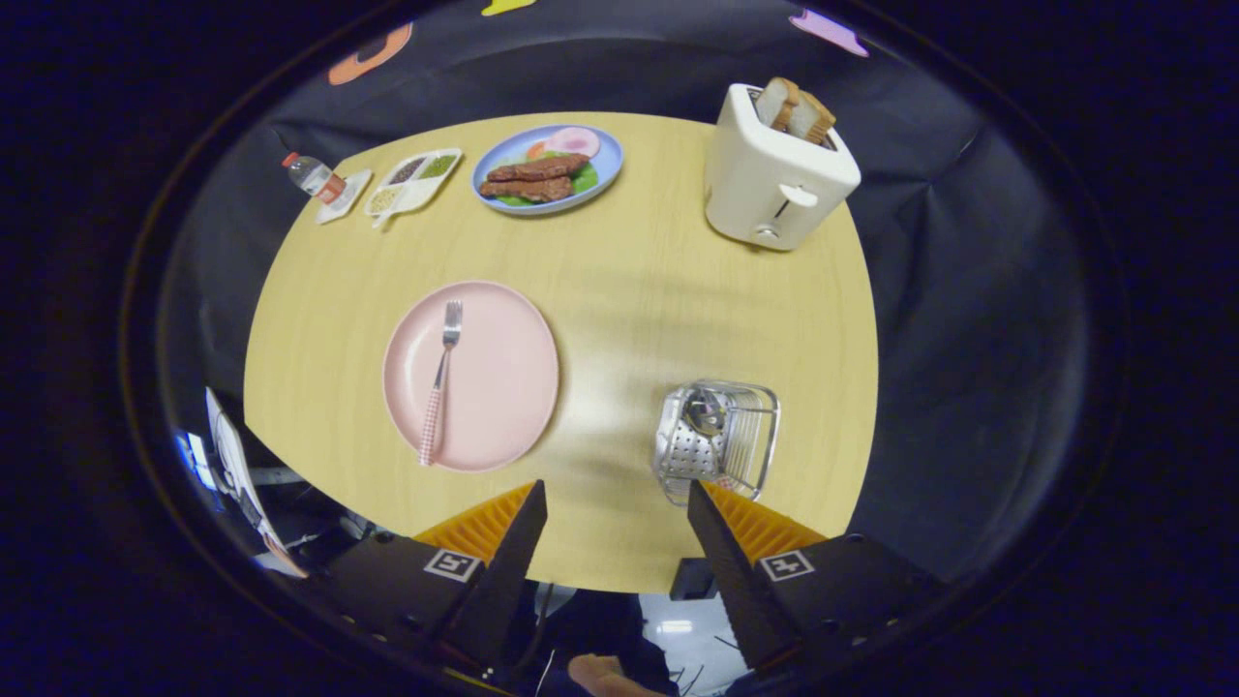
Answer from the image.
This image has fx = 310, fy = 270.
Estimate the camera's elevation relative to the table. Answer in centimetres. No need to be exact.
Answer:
It's 31 cm up.
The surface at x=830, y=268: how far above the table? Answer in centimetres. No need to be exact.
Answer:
It's 0 cm up.
